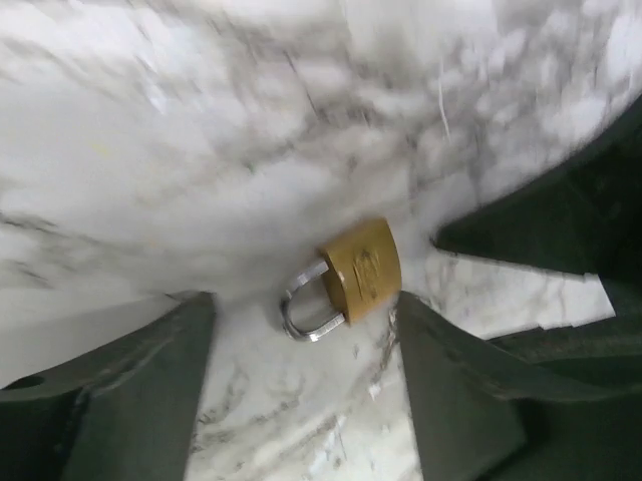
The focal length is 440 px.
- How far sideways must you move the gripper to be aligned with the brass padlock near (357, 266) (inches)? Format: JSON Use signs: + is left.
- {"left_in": -0.8}
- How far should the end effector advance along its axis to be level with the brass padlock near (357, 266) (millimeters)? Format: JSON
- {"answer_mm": 23}
